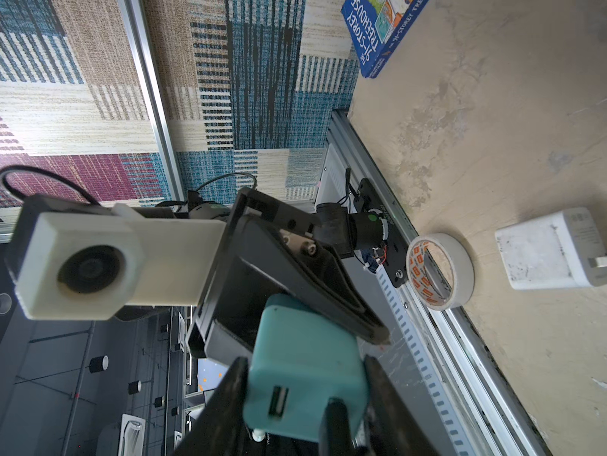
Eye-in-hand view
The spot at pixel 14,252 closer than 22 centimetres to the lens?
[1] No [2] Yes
2
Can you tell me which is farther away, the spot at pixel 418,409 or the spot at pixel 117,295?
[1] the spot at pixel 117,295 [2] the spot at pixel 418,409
2
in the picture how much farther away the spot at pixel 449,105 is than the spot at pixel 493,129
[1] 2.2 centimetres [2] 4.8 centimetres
2
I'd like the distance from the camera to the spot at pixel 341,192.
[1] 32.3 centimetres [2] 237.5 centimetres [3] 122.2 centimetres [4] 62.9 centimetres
4
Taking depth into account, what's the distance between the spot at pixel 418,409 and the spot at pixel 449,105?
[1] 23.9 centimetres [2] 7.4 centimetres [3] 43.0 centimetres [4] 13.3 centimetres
3
